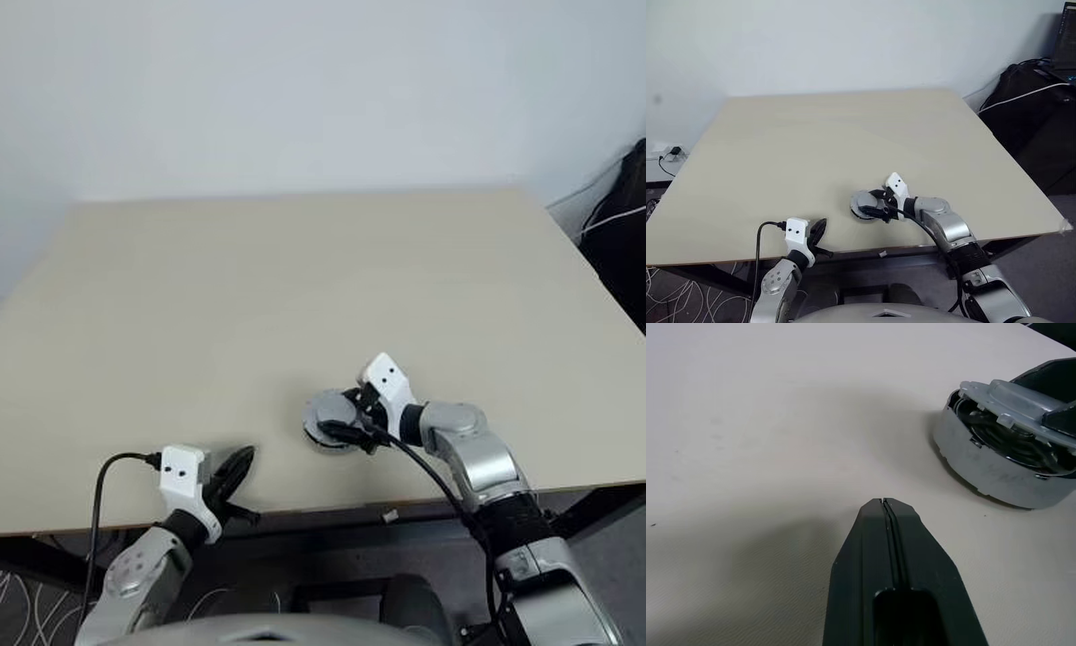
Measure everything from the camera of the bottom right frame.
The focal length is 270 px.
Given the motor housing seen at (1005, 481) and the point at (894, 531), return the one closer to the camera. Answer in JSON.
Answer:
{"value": "point at (894, 531)"}
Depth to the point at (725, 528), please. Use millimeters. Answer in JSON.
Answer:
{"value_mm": 105}
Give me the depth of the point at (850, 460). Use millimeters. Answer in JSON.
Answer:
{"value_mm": 149}
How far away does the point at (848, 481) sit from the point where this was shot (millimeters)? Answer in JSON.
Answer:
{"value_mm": 137}
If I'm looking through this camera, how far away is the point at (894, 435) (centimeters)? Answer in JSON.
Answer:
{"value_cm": 17.4}
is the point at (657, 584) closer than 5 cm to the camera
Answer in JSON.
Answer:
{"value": false}
